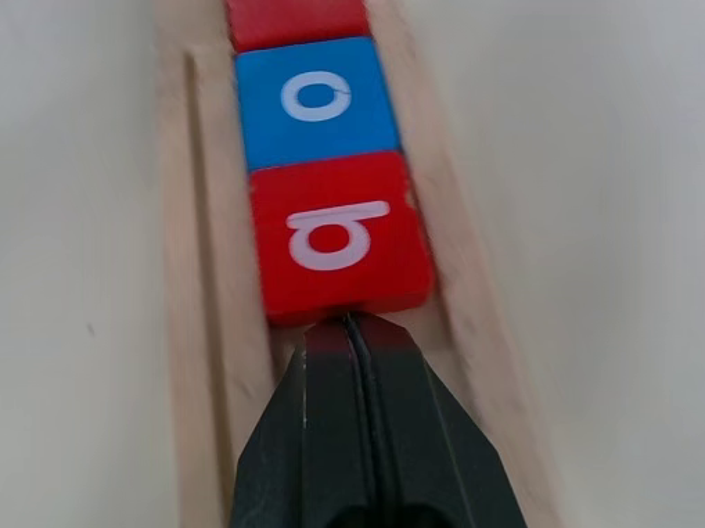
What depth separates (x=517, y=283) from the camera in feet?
0.367

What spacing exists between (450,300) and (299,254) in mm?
28

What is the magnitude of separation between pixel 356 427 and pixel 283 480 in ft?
0.035

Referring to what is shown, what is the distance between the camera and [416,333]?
96mm

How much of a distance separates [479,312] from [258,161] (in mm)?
49

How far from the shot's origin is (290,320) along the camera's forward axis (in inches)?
3.73

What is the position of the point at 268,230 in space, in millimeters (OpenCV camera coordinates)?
(-15, -6, 97)

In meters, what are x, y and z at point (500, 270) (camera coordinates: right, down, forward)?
(0.030, 0.002, 0.113)

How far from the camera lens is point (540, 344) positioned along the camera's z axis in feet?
0.350

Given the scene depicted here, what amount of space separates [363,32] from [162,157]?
0.050m

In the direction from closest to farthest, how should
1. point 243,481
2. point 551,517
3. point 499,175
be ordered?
point 243,481, point 551,517, point 499,175

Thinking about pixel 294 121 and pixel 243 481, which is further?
pixel 294 121

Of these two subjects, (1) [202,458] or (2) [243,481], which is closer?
(2) [243,481]

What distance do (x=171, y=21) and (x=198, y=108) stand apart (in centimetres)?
2.6

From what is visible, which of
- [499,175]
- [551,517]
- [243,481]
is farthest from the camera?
[499,175]

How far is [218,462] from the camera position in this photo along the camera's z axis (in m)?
0.087

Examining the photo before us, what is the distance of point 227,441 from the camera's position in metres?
0.090

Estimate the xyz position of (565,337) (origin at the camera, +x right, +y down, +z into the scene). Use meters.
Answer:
(0.041, 0.014, 0.107)

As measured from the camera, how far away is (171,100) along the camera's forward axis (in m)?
0.119

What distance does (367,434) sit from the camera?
63 mm

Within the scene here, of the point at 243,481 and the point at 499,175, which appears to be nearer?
the point at 243,481

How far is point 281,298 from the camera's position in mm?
93

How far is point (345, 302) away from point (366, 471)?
37 millimetres
